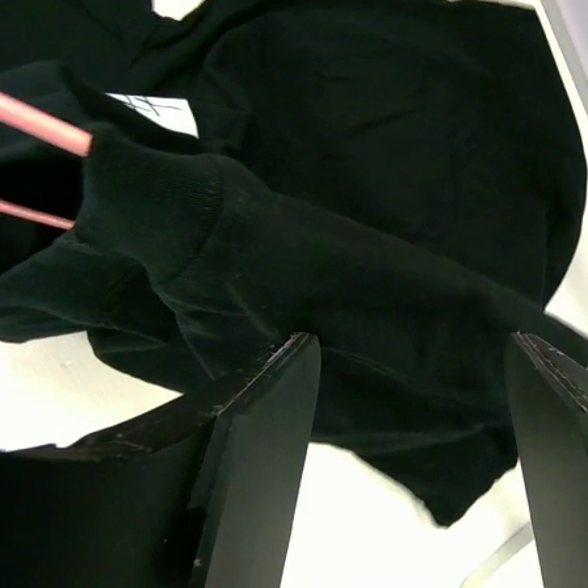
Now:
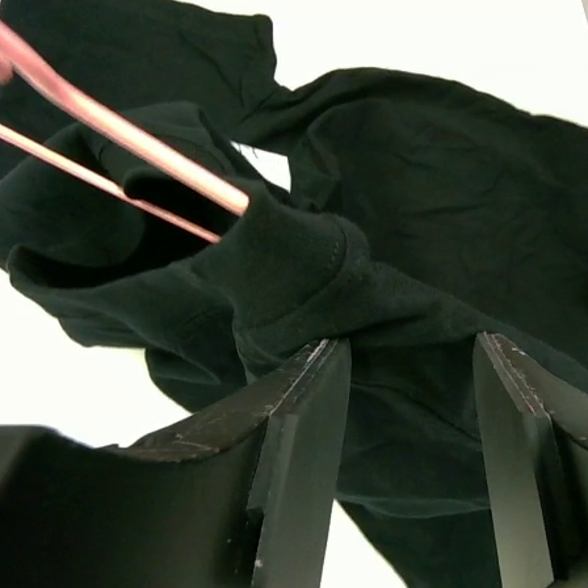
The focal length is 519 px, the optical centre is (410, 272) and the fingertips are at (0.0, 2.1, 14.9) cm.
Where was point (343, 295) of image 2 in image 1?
[234, 239]
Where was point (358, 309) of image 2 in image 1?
[257, 251]
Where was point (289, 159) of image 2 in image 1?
[189, 100]
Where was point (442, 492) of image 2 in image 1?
[400, 424]
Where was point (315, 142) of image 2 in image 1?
[216, 75]
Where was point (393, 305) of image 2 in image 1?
[293, 244]
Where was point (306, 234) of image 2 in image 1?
[170, 178]
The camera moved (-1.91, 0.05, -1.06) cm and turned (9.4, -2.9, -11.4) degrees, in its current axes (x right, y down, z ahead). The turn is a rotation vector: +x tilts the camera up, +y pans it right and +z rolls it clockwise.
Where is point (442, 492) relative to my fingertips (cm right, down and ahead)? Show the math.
Same point in image 1: (400, 424)
Lens distortion: small
Corrected for the turn = (400, 424) rotated by (-9.4, 2.9, 11.4) degrees = (386, 518)
Parallax in x = 386 - 442 = -56 px
Pixels from centre = 386 - 410 = -24 px
Depth = (focal length * move right - pixels from centre * move ahead) / parallax = (519 * (-1.91) - (-24) * (-1.06)) / (-56) = (-991.29 - 25.44) / (-56) = -1016.73 / (-56) = 18.2 cm
Right of the camera = (x - centre x) * depth / focal length = (442 - 410) * 18.2 / 519 = 1.1 cm
Down from the camera = (y - centre y) * depth / focal length = (492 - 272) * 18.2 / 519 = 7.7 cm
Offset = (right, down, depth) - fingertips = (1.1, 7.7, 18.2) - (0.0, 2.1, 14.9) = (1.1, 5.6, 3.3) cm
Would the fingertips close on that exact spot? no
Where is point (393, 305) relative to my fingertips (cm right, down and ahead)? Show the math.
Same point in image 1: (293, 244)
Lens distortion: small
Corrected for the turn = (293, 244) rotated by (-9.4, 2.9, 11.4) degrees = (319, 309)
Parallax in x = 319 - 393 = -74 px
Pixels from centre = 319 - 410 = -91 px
Depth = (focal length * move right - pixels from centre * move ahead) / parallax = (519 * (-1.91) - (-91) * (-1.06)) / (-74) = (-991.29 - 96.46) / (-74) = -1087.75 / (-74) = 14.7 cm
Right of the camera = (x - centre x) * depth / focal length = (393 - 410) * 14.7 / 519 = -0.5 cm
Down from the camera = (y - centre y) * depth / focal length = (305 - 272) * 14.7 / 519 = 0.9 cm
Offset = (right, down, depth) - fingertips = (-0.5, 0.9, 14.7) - (0.0, 2.1, 14.9) = (-0.5, -1.2, -0.2) cm
Would the fingertips close on that exact spot? maybe
